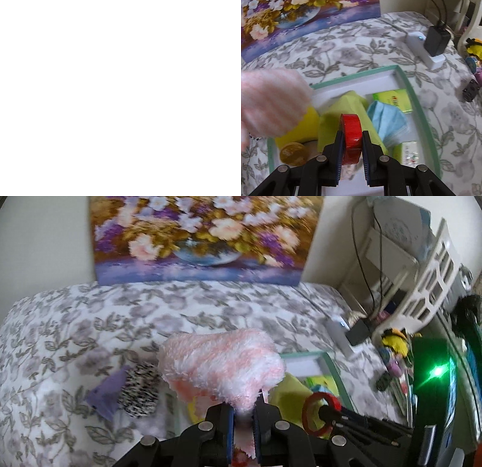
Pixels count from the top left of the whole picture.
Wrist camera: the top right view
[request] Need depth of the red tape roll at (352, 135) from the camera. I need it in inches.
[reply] 4.2
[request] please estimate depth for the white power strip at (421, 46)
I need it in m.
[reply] 0.271
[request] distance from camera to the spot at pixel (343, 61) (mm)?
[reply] 297
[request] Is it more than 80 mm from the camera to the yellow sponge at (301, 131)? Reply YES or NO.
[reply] YES.
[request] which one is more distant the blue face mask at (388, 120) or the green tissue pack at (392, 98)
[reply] green tissue pack
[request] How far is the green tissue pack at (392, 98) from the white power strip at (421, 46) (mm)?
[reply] 168
